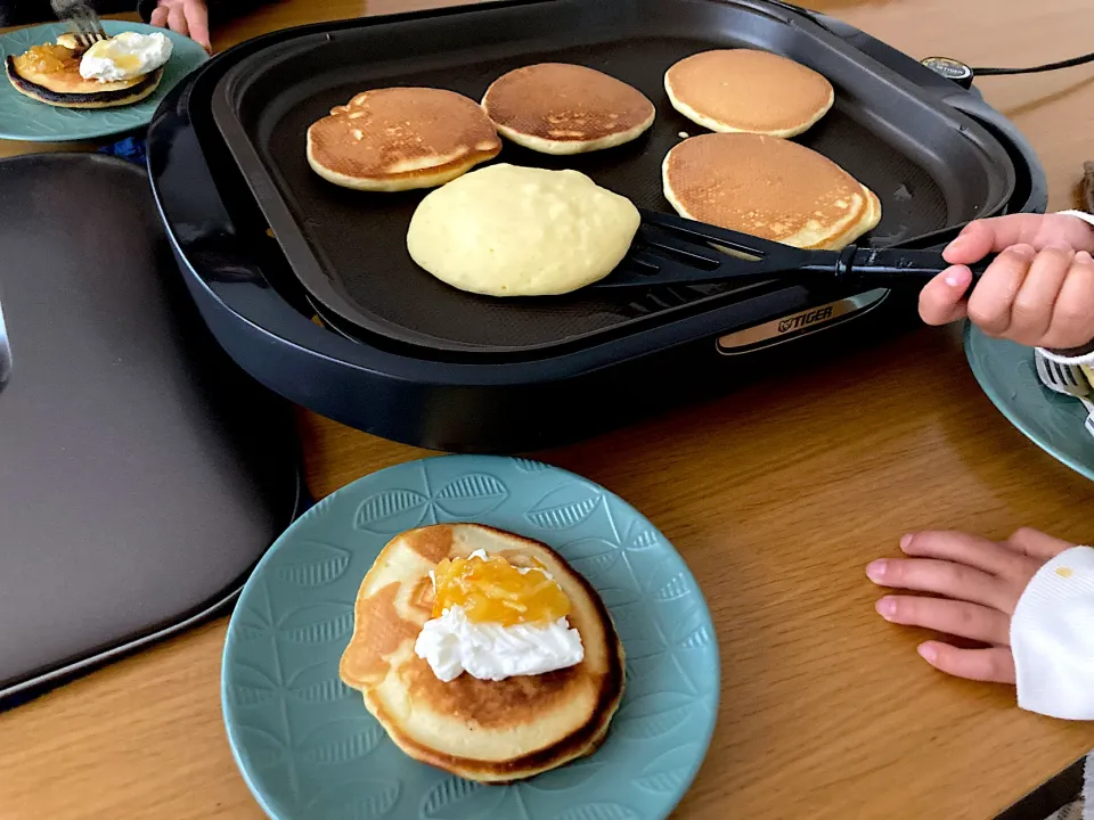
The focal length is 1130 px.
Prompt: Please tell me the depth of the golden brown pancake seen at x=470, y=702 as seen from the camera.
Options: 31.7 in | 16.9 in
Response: 16.9 in

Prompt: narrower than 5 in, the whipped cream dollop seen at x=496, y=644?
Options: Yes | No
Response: Yes

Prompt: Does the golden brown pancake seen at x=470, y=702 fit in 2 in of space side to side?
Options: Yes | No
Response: No

